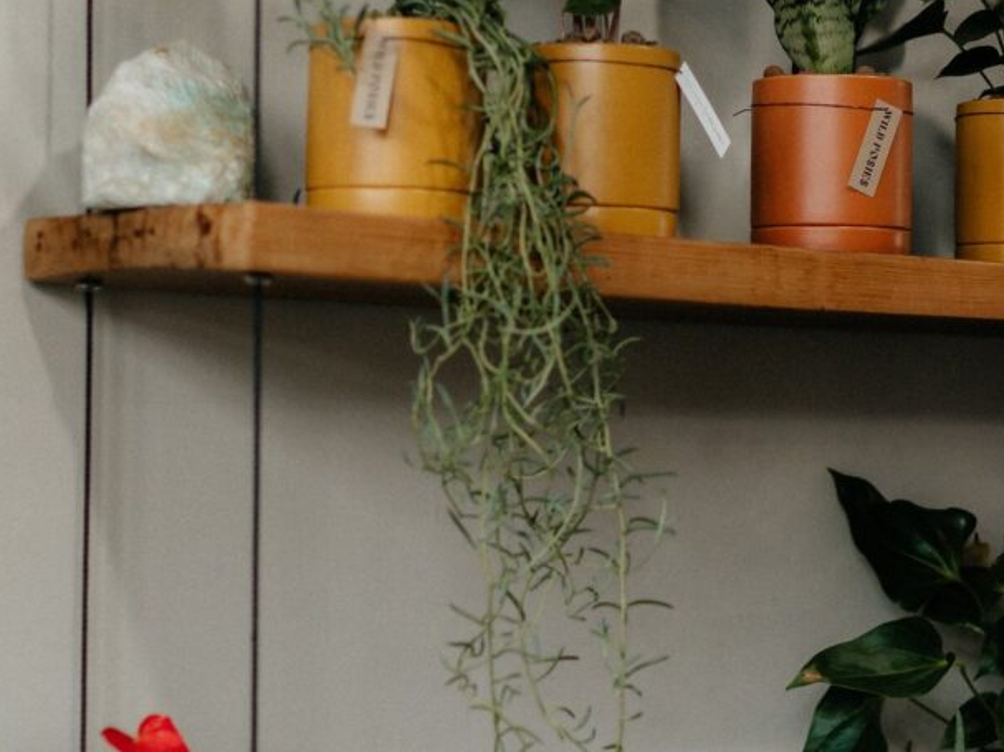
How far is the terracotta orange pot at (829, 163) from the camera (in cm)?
189.2
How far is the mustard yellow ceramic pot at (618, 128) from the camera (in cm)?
175.1
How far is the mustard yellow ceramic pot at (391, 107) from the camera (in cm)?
163.5
